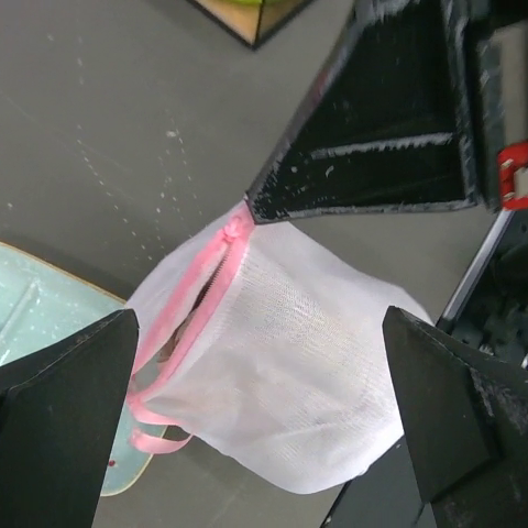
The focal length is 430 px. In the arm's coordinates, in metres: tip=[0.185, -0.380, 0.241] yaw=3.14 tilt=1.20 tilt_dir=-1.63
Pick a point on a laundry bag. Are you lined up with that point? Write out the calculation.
Laundry bag: pixel (261, 327)
Where the gripper would land, going straight down: (245, 340)
Gap right in the picture ≈ 0.007 m
Gap up in the picture ≈ 0.006 m
Picture right, in the arm's axes = (cos(yaw), sin(yaw)) = (cos(3.14), sin(3.14)) = (-1.000, 0.002)
Picture up, in the arm's axes = (-sin(yaw), cos(yaw)) = (-0.002, -1.000)
Move = gap right × picture right + gap up × picture up = 0.007 × (-1.000, 0.002) + 0.006 × (-0.002, -1.000) = (-0.007, -0.006) m
Goal = tip + move = (0.185, -0.380) + (-0.007, -0.006) = (0.178, -0.386) m
Distance to move = √((-0.007)² + (-0.006)²) = 0.009 m
Lined up (within 0.02 m)? 0.009 < 0.02, so yes
